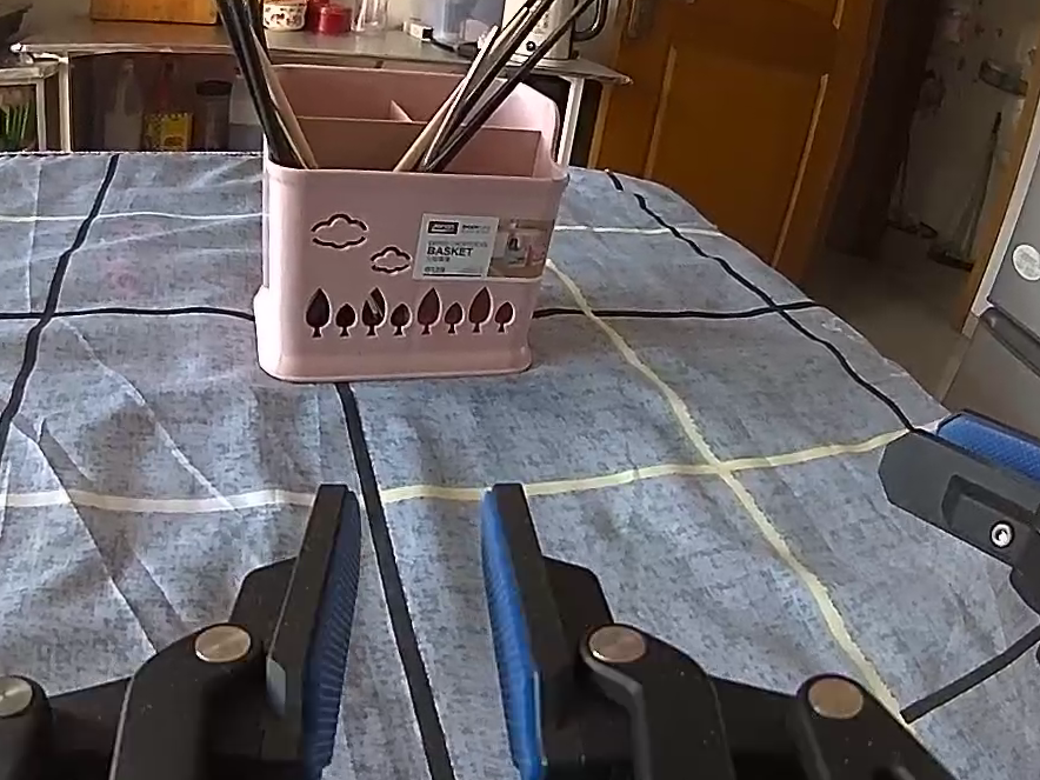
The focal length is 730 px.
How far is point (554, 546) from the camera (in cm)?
27.6
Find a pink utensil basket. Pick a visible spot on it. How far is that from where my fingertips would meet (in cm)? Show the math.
Where the fingertips would meet: pixel (425, 507), depth ≈ 13.1 cm
Pink utensil basket: pixel (412, 273), depth ≈ 35.2 cm
Forward = object depth - fingertip depth = 35.2 - 13.1 = 22.1 cm
Right of the fingertips ≈ -0.7 cm
Down from the fingertips ≈ -5.7 cm
Distance = sqrt(forward^2 + right^2 + down^2) = sqrt(22.1^2 + (-0.7)^2 + (-5.7)^2) = 22.8 cm
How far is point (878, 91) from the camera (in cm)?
263.5
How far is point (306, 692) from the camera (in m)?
0.076
